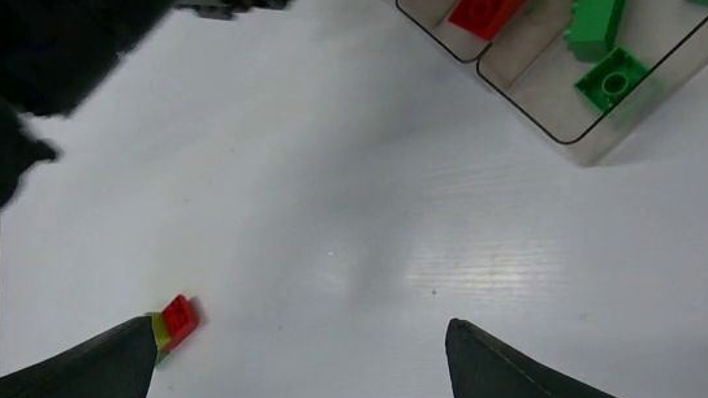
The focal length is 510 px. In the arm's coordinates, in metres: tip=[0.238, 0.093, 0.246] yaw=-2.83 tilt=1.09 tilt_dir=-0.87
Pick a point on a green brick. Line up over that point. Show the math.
Green brick: at (607, 85)
Where the gripper would land: (521, 320)
Gap right in the picture ≈ 0.060 m
Gap up in the picture ≈ 0.134 m
Picture right, in the arm's axes = (cos(yaw), sin(yaw)) = (cos(-2.83), sin(-2.83)) = (-0.952, -0.307)
Picture up, in the arm's axes = (-sin(yaw), cos(yaw)) = (0.307, -0.952)
Move = gap right × picture right + gap up × picture up = 0.060 × (-0.952, -0.307) + 0.134 × (0.307, -0.952) = (-0.016, -0.146) m
Goal = tip + move = (0.238, 0.093) + (-0.016, -0.146) = (0.222, -0.053) m
Distance to move = √((-0.016)² + (-0.146)²) = 0.147 m
Lined up to begin with (within 0.02 m)? 0.147 ≥ 0.02, so no
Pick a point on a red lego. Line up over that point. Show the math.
Red lego: at (181, 319)
Where the gripper would land: (521, 320)
Gap right in the picture ≈ -0.313 m
Gap up in the picture ≈ -0.001 m
Picture right, in the arm's axes = (cos(yaw), sin(yaw)) = (cos(-2.83), sin(-2.83)) = (-0.952, -0.307)
Picture up, in the arm's axes = (-sin(yaw), cos(yaw)) = (0.307, -0.952)
Move = gap right × picture right + gap up × picture up = -0.313 × (-0.952, -0.307) + (-0.001) × (0.307, -0.952) = (0.298, 0.097) m
Goal = tip + move = (0.238, 0.093) + (0.298, 0.097) = (0.536, 0.190) m
Distance to move = √(0.298² + 0.097²) = 0.313 m
Lined up to begin with (within 0.02 m)? 0.313 ≥ 0.02, so no
